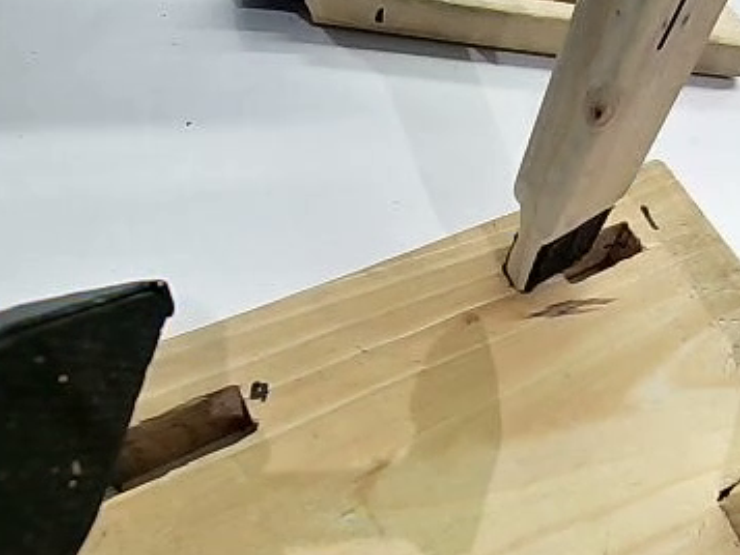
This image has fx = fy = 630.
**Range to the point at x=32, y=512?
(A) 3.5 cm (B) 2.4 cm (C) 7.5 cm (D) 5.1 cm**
C

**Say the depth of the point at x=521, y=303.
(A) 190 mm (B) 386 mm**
A

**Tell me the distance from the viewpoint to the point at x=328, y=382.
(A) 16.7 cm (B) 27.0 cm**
A

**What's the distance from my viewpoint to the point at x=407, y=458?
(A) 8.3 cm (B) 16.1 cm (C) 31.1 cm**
B

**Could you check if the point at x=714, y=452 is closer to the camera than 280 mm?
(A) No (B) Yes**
B

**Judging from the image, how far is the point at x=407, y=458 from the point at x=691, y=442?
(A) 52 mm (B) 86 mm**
B

